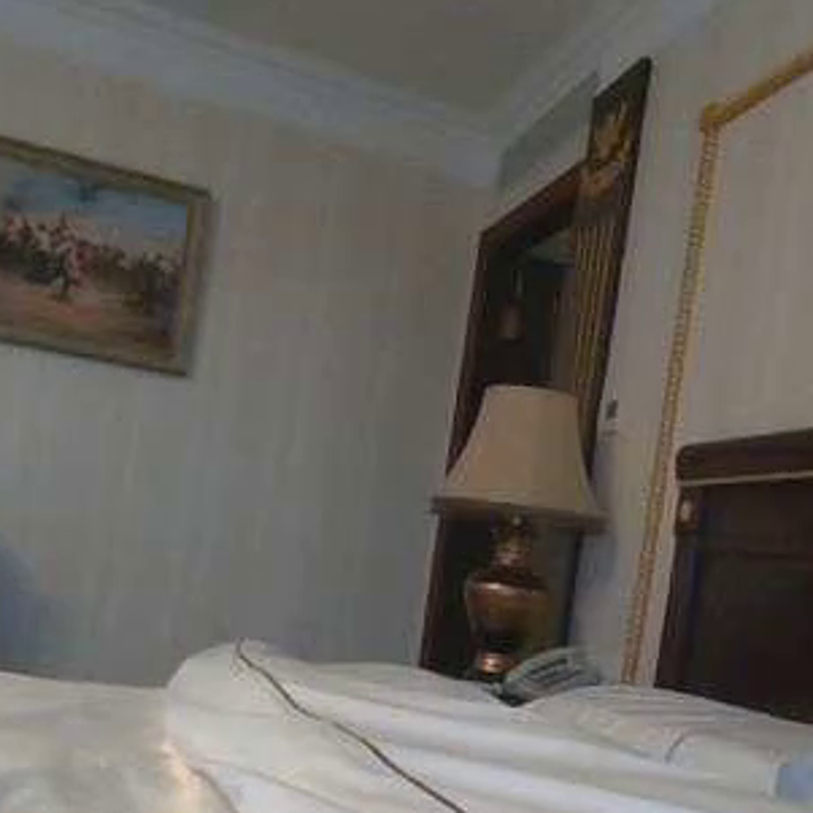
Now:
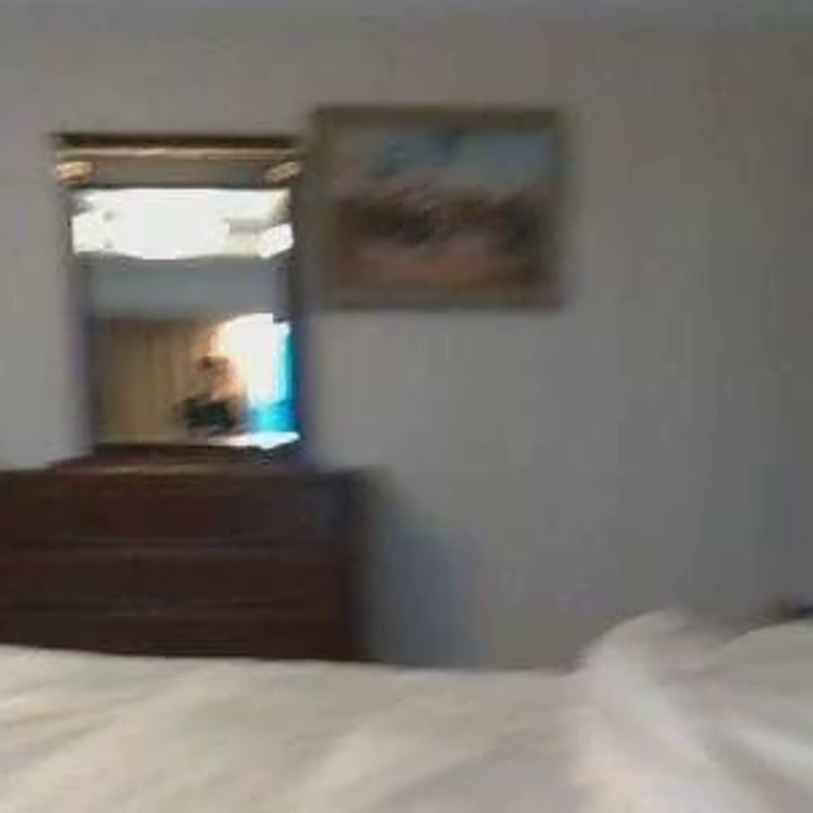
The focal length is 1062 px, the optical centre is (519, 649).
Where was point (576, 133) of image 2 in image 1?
[218, 216]
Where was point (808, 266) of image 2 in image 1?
[420, 382]
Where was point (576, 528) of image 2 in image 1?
[173, 589]
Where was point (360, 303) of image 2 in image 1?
out of view
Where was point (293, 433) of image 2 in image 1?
out of view
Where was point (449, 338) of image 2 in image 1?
[62, 382]
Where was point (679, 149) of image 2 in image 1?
[314, 254]
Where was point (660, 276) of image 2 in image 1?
[284, 364]
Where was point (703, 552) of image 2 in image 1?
[297, 628]
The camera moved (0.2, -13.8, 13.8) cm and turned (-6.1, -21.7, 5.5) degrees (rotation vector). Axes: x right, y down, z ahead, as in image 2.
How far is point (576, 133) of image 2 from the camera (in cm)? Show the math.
Same point in image 1: (218, 216)
Lens distortion: small
Corrected for the turn = (218, 216) rotated by (6.1, 21.7, -5.5) degrees = (578, 111)
Parallax in y = 111 - 133 = -22 px
Pixels from centre = 111 - 649 = -538 px
Depth = (focal length × move down - pixels from centre × move ahead) / parallax = (1062 × (-13.8) - (-538) × 13.8) / (-22) = (-14655.6 - (-7424.4)) / (-22) = -7231.2 / (-22) = 328.7 cm
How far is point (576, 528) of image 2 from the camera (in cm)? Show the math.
Same point in image 1: (173, 589)
Lens distortion: small
Corrected for the turn = (173, 589) rotated by (6.1, 21.7, -5.5) degrees = (576, 492)
Parallax in y = 492 - 528 = -36 px
Pixels from centre = 492 - 649 = -157 px
Depth = (focal length × move down - pixels from centre × move ahead) / parallax = (1062 × (-13.8) - (-157) × 13.8) / (-36) = (-14655.6 - (-2166.6)) / (-36) = -12489 / (-36) = 346.9 cm
